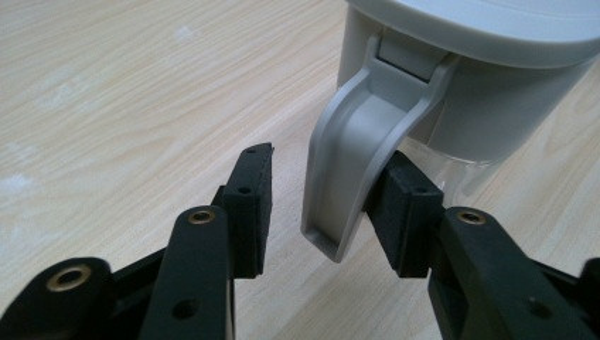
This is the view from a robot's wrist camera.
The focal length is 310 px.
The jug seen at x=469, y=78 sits 7.9 cm from the camera.
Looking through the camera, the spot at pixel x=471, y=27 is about 6.6 cm away.
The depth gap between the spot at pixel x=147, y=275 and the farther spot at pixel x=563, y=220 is 9.4 cm.
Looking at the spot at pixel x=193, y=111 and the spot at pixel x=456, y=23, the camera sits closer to the spot at pixel x=456, y=23.
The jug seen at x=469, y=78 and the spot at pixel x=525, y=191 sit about 13.3 cm from each other.
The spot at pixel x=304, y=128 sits 20.3 cm from the camera.
